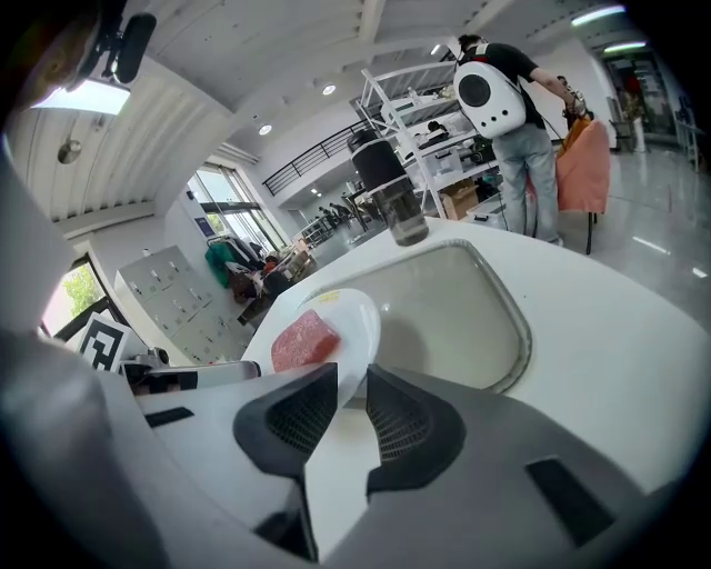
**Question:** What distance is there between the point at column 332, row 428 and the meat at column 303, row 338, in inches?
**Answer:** About 3.5 in.

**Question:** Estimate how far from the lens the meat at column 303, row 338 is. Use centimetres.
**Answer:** About 13.8 cm.

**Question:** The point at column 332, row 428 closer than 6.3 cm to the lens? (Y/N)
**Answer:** N.

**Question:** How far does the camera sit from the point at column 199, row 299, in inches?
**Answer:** About 61.9 in.

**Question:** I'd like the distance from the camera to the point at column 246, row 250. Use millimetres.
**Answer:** About 2827 mm.

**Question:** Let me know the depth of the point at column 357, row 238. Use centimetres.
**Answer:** About 293.0 cm.

